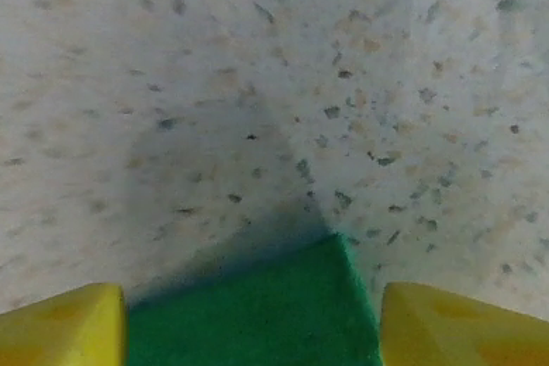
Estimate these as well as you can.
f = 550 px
1. What's the z-distance of the green cloth at [265, 352] from the camera? A rough figure will do. Don't use digits.
ten centimetres
